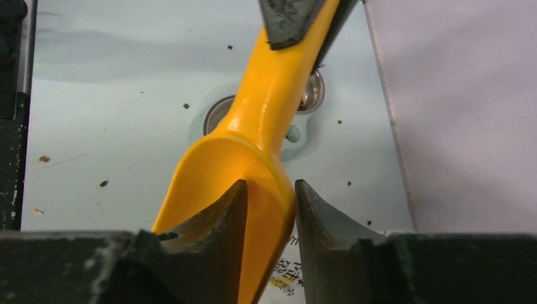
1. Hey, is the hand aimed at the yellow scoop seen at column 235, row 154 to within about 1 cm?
No
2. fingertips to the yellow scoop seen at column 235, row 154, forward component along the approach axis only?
0.6 cm
